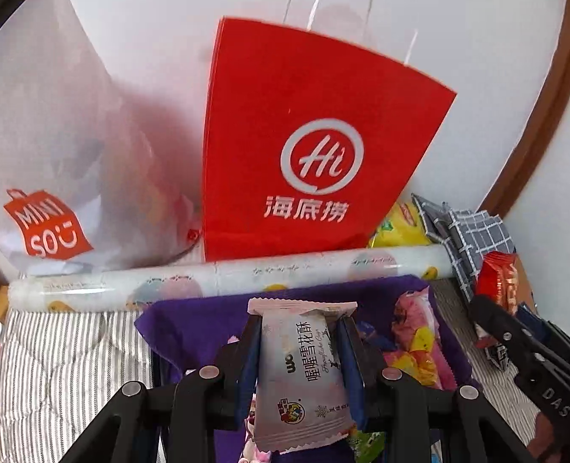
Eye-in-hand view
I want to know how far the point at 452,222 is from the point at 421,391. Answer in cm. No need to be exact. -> Approximately 38 centimeters.
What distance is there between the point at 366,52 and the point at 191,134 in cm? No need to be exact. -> Approximately 23 centimeters.
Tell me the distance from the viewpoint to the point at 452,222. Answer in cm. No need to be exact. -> Approximately 36 centimeters.
